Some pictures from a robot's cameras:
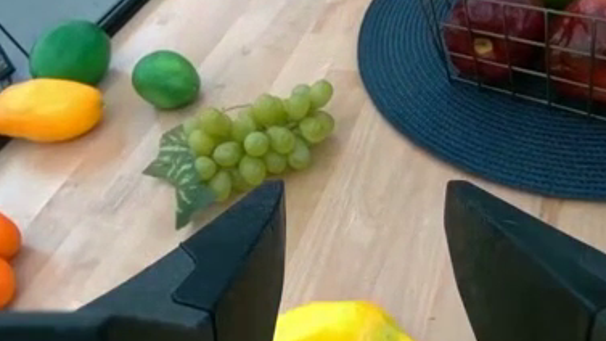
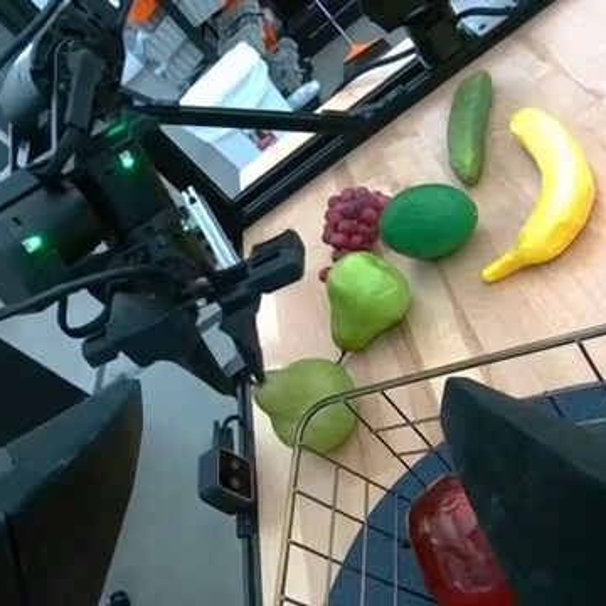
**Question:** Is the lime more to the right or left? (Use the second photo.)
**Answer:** right

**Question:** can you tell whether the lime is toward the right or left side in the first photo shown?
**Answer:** left

